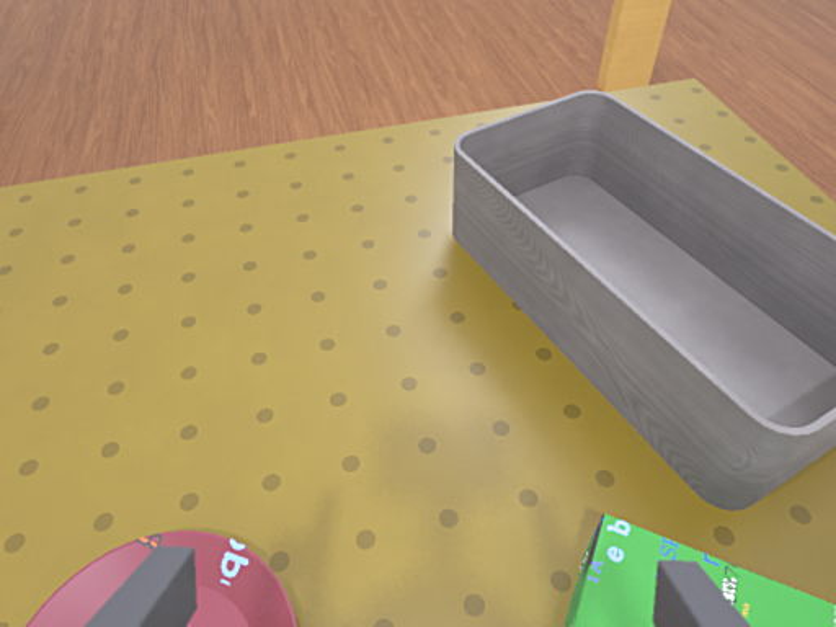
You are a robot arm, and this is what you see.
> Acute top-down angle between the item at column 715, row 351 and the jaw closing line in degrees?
Roughly 58 deg
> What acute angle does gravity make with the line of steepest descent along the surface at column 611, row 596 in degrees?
Roughly 90 deg
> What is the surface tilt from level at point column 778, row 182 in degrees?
Roughly 0 deg
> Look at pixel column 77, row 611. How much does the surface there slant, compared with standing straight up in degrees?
Roughly 57 deg
